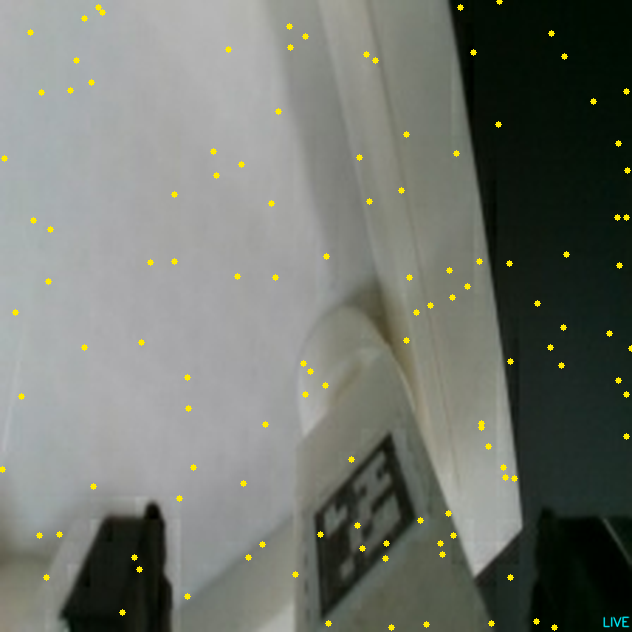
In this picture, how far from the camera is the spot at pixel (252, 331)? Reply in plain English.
Looks like 5.8 inches.
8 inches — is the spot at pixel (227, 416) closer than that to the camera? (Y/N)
Y
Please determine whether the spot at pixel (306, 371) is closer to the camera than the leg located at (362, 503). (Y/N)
N
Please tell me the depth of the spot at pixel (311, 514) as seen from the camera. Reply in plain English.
The camera is 4.0 inches from the spot at pixel (311, 514).
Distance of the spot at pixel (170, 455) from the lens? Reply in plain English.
Depth: 5.8 inches.
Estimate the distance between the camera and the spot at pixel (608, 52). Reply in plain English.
6.4 inches, roughly.
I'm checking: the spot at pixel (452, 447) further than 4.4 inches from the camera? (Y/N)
Y
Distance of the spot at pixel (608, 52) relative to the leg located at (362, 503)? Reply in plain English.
About 5.5 inches, straight-line.
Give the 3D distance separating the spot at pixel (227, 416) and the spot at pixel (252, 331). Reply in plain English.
Straight line: 0.7 inches.
